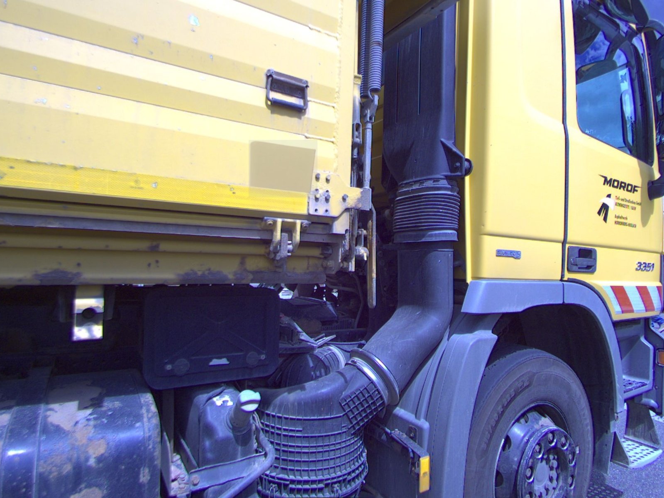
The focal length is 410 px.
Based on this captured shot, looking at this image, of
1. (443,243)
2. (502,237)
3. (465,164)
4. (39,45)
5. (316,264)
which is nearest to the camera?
(39,45)

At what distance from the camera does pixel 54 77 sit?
1126 mm

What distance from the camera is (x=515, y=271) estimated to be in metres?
1.59

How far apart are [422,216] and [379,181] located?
1.50 feet

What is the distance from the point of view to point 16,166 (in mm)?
1073

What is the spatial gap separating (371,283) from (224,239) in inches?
44.8

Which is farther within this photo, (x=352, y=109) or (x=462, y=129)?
(x=462, y=129)

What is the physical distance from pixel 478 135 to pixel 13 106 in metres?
1.56

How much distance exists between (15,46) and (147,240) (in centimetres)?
63

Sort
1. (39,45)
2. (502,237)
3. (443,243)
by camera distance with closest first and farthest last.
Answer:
(39,45) → (502,237) → (443,243)

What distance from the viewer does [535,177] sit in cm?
162

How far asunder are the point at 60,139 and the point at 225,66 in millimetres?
519

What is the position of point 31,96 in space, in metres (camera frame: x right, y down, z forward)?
(-0.82, -0.40, 1.10)

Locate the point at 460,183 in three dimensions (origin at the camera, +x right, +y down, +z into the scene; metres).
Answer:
(0.53, -0.26, 1.69)

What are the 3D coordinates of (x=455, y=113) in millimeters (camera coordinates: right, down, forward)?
(472, -493, 1566)

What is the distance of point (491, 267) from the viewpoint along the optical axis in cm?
164

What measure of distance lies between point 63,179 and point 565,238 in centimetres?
196

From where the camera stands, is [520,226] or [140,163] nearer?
[140,163]

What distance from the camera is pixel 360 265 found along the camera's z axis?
2346 millimetres

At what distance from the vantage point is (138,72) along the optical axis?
1.26m

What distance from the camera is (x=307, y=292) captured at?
3.29 m

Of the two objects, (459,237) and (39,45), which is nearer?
(39,45)

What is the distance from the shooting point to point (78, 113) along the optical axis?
1168mm
